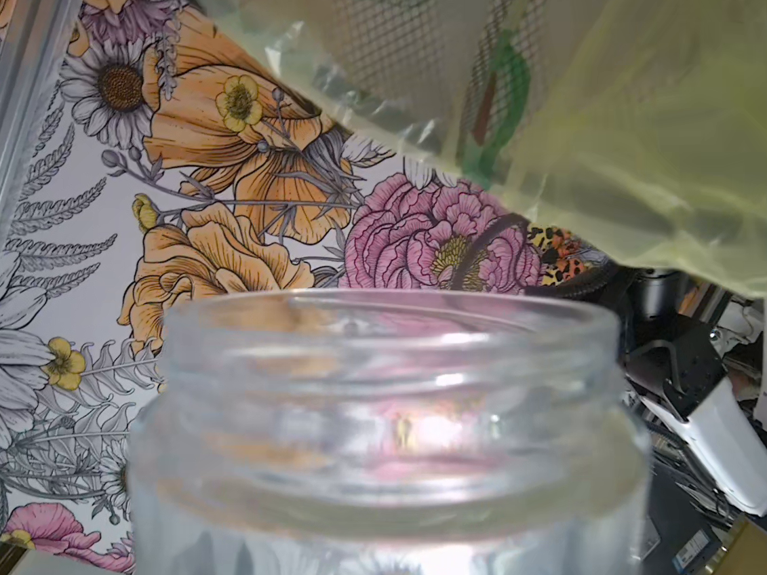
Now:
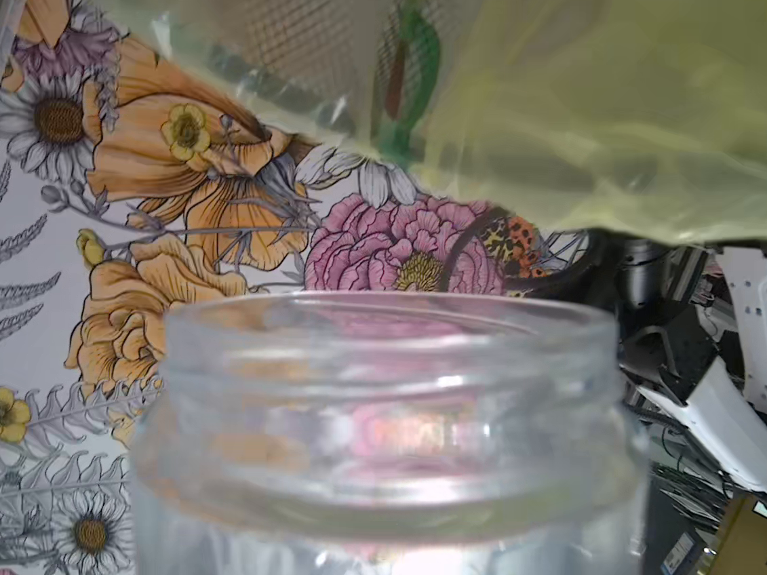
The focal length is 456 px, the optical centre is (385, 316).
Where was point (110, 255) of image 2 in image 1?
[163, 220]
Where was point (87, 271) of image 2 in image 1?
[141, 234]
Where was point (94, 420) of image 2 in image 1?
[142, 374]
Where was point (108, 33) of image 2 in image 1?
[169, 1]
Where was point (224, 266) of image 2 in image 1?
[269, 238]
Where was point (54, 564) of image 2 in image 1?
[101, 503]
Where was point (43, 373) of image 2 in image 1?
[98, 328]
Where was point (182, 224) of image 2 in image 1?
[231, 194]
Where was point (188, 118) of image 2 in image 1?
[242, 90]
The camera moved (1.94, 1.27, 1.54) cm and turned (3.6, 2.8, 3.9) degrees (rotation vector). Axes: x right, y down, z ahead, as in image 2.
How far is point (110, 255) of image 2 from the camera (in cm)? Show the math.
Match in image 1: (163, 220)
Lens distortion: small
Without the rotation = (163, 220) rotated by (-3.6, -2.8, -3.9) degrees = (132, 264)
Disparity in x = 132 - 110 = 22 px
Pixels from centre = 132 - 385 = -253 px
Depth = (focal length * move right - pixels from centre * move ahead) / disparity = (456 * 1.94 - (-253) * 1.54) / 22 = (884.64 - (-389.62)) / 22 = 1274.26 / 22 = 57.9 cm
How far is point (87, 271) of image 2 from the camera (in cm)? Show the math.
Match in image 1: (141, 234)
Lens distortion: small
Without the rotation = (141, 234) rotated by (-3.6, -2.8, -3.9) degrees = (110, 279)
Disparity in x = 110 - 87 = 23 px
Pixels from centre = 110 - 385 = -275 px
Depth = (focal length * move right - pixels from centre * move ahead) / disparity = (456 * 1.94 - (-275) * 1.54) / 23 = (884.64 - (-423.5)) / 23 = 1308.14 / 23 = 56.9 cm
